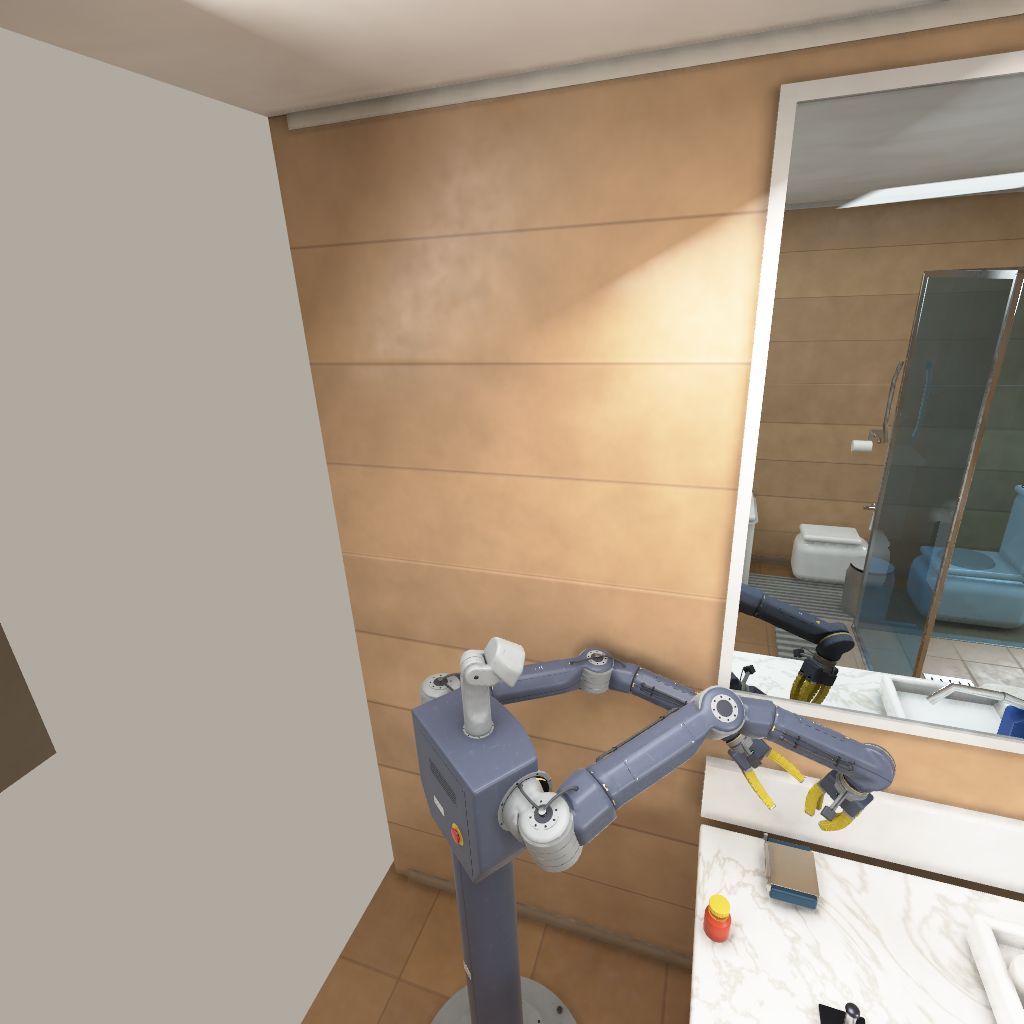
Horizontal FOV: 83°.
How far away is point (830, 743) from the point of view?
123.9 centimetres

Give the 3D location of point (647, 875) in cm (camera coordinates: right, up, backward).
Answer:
(45.9, -123.3, -195.9)

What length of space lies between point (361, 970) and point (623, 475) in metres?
2.04

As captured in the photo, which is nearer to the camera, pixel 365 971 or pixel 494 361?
pixel 494 361

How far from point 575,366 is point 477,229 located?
15.61 inches

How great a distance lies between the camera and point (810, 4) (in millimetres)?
968

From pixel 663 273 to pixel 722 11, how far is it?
1.438ft

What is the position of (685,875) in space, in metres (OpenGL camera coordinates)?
(0.571, -1.197, -1.902)

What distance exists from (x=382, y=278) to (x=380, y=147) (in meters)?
0.29

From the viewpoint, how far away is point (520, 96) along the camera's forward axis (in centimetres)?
124.3

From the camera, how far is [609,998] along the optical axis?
197.8 cm

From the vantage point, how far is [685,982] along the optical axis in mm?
2012

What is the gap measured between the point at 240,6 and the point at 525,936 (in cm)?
274.2

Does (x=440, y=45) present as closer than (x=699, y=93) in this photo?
Yes

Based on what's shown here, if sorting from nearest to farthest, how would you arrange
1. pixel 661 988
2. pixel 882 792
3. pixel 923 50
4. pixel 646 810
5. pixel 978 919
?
pixel 923 50 → pixel 978 919 → pixel 882 792 → pixel 646 810 → pixel 661 988

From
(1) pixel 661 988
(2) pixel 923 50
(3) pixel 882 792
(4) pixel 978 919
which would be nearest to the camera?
(2) pixel 923 50

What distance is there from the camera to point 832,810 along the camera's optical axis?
1260 millimetres

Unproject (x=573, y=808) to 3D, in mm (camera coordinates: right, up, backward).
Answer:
(120, -576, -1123)

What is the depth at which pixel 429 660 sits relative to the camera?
193.0cm

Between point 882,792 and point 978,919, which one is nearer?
point 978,919

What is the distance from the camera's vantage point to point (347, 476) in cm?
176.4

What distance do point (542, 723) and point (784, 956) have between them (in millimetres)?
827

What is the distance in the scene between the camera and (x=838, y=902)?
148.8 cm
